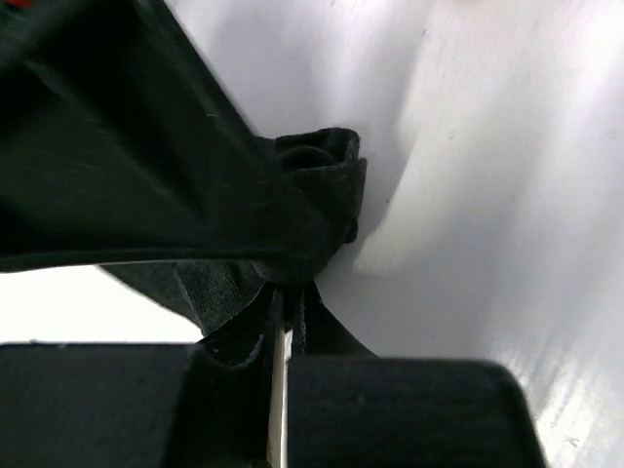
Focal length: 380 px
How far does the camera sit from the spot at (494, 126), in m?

Approximately 0.126 metres.

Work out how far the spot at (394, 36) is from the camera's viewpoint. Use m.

Maybe 0.142 metres.

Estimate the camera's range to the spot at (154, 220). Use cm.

9.1 centimetres from the camera.

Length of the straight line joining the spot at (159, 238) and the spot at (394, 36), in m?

About 0.113 metres.

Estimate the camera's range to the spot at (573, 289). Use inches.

It's about 4.5 inches away.

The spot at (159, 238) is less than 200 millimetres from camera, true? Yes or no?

Yes.

